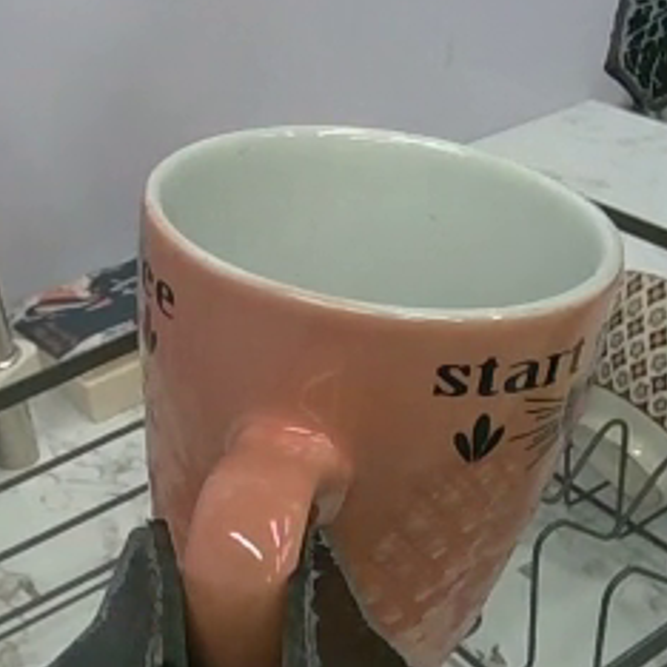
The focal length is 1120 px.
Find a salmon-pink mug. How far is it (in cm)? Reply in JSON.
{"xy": [360, 409], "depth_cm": 13.6}
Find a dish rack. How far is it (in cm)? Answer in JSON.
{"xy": [645, 594], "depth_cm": 49.1}
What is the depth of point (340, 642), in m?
0.10
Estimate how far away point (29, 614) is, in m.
0.52
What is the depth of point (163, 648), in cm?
10.2
